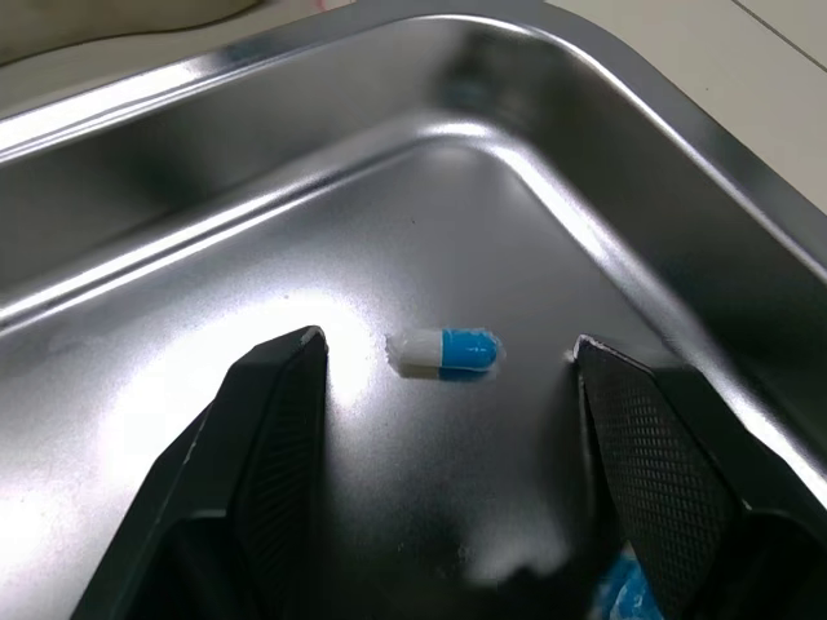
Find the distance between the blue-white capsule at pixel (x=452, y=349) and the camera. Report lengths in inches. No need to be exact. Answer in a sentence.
Looking through the camera, the blue-white capsule at pixel (x=452, y=349) is about 4 in away.
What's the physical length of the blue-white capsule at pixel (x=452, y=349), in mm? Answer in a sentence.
In the real world, the longest dimension of the blue-white capsule at pixel (x=452, y=349) is about 23 mm.
